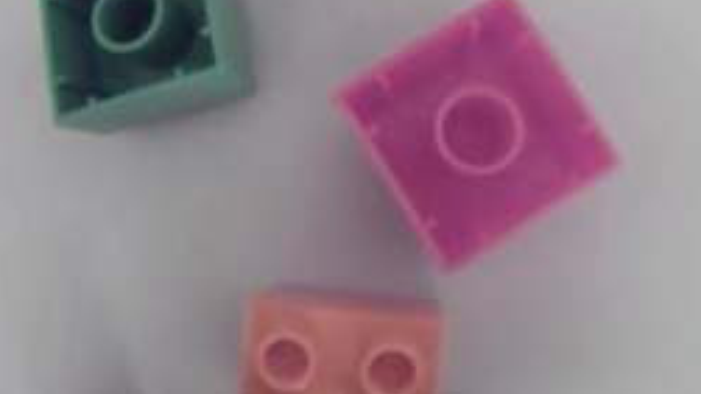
[request] Passing an item from the spot of the pink brick near column 467, row 110 to the spot of the green brick near column 107, row 20, which image direction does it move: right or left?
[reply] left
[request] If the pink brick near column 467, row 110 and the green brick near column 107, row 20 exchange spots in this image, where does the pink brick near column 467, row 110 sit relative to the green brick near column 107, row 20, left or right?
[reply] left
